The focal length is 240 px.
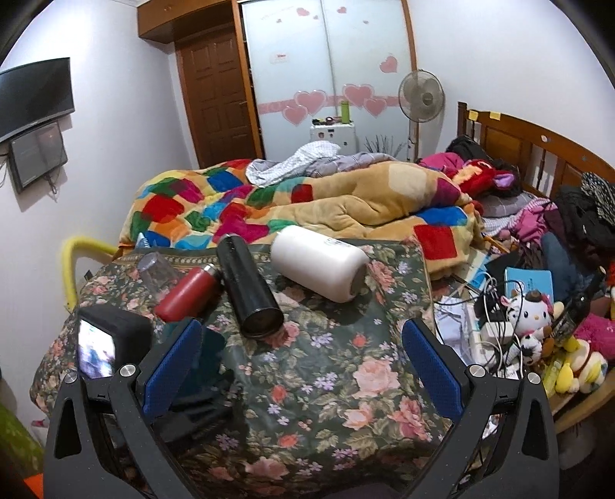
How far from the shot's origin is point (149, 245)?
673 millimetres

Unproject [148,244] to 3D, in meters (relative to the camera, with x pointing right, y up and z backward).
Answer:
(-0.500, 0.030, -0.676)

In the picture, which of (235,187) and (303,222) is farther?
(235,187)

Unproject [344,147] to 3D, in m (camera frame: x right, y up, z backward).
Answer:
(0.360, 0.854, -1.763)

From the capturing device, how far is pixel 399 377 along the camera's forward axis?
24.9 centimetres

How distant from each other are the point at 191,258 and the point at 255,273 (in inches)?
14.11

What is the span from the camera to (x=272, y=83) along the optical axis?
67.83 inches

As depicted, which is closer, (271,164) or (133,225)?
(133,225)

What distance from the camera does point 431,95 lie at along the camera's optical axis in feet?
4.172

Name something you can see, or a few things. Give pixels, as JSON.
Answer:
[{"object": "clear glass", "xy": [155, 271]}]

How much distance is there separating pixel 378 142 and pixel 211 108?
1.952 metres

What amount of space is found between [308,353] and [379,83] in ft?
7.540

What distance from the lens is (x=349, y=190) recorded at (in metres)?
0.735

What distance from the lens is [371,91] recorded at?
1.735m

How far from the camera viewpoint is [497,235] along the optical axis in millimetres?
732

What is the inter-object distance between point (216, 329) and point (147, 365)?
0.288 metres

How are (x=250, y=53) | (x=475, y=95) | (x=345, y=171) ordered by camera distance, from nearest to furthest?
(x=345, y=171) → (x=475, y=95) → (x=250, y=53)

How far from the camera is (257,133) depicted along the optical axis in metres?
1.976
